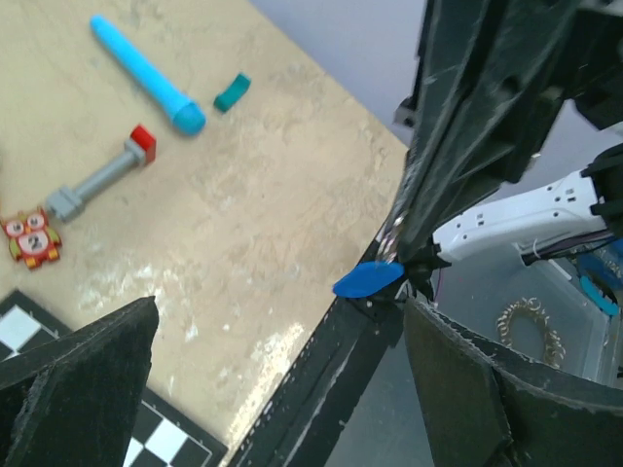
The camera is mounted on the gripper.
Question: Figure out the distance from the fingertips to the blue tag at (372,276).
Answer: 62 millimetres

